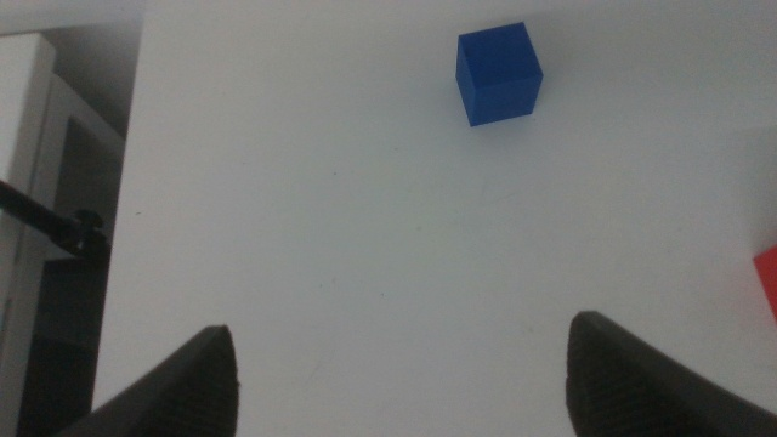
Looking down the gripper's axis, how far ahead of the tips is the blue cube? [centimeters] I'd say 31.4 centimeters.
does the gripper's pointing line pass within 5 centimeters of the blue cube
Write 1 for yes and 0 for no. 0
